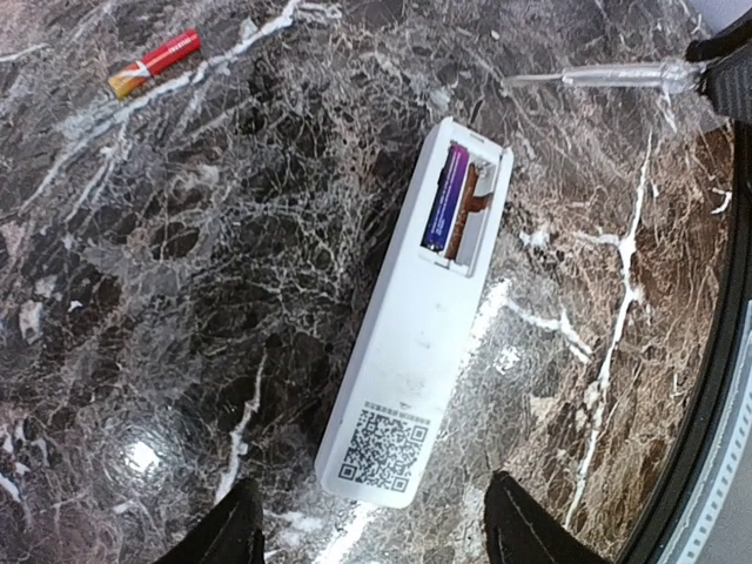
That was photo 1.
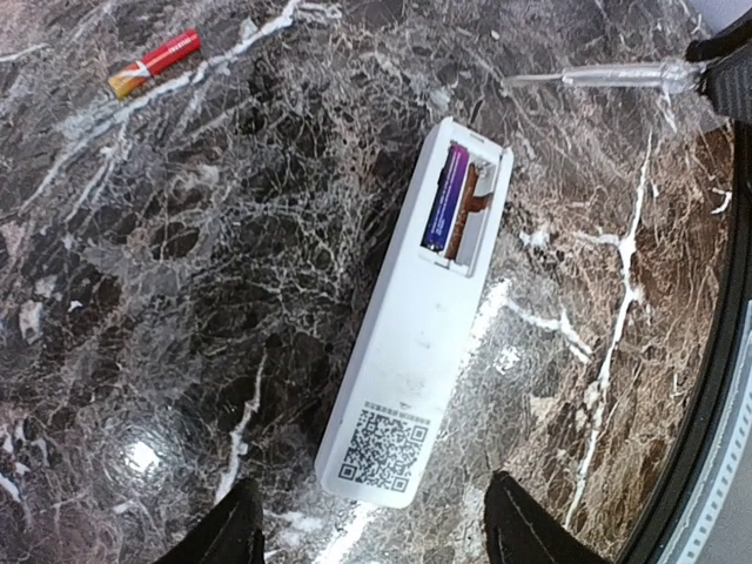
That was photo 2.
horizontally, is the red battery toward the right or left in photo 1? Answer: left
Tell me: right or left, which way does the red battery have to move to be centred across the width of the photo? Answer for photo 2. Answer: right
